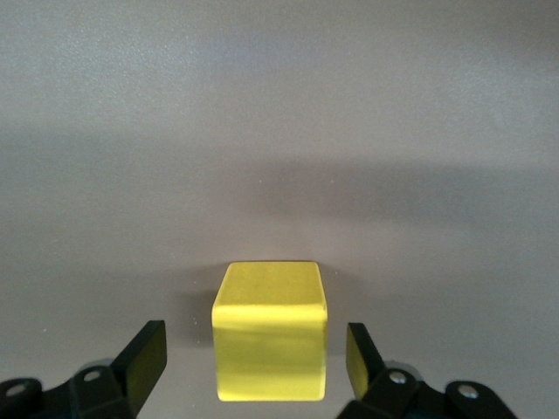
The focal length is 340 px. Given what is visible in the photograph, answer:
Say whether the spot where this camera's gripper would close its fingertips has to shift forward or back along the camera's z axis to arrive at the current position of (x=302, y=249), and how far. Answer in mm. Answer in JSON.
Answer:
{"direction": "forward", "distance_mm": 25}

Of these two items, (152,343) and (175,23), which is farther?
(175,23)

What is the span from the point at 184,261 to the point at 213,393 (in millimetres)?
92

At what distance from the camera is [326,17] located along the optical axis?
6.24 inches

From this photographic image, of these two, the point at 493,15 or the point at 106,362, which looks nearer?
the point at 493,15

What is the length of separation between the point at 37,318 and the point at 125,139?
0.123m

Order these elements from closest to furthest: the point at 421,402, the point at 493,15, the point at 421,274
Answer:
the point at 421,402
the point at 493,15
the point at 421,274

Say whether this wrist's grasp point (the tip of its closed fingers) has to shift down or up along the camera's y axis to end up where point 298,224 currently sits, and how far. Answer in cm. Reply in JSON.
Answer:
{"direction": "up", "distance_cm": 5.2}

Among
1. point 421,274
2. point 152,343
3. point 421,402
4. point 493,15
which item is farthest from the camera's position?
point 421,274

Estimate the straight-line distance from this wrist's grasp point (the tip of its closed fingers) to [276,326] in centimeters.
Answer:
2.3

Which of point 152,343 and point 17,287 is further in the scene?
point 17,287

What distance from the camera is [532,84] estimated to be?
0.165 metres

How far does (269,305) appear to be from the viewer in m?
0.147

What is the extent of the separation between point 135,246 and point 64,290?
0.174 ft

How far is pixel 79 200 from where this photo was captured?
0.596 feet

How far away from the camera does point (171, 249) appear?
0.189 m

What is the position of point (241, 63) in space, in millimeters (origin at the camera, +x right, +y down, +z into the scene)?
(-20, -72, 164)

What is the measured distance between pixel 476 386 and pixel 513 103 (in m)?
0.139

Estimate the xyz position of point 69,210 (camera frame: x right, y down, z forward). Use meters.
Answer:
(-0.116, 0.000, 0.183)

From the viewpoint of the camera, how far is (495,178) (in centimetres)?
17.7

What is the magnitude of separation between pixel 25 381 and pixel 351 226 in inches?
5.92

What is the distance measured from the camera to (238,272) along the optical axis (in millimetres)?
177

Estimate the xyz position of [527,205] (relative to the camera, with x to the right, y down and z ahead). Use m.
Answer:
(0.133, -0.003, 0.181)

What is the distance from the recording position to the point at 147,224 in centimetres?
18.5

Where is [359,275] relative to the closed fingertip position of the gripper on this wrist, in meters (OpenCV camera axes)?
(0.055, -0.023, 0.029)

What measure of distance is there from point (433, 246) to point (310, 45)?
0.409ft

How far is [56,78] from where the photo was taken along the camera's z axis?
166mm
